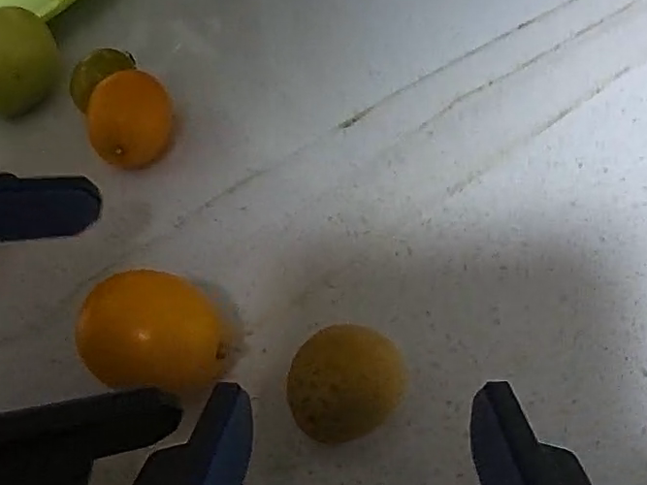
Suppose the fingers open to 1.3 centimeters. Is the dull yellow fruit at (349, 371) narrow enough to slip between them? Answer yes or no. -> No.
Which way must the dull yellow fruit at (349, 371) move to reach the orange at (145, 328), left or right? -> left
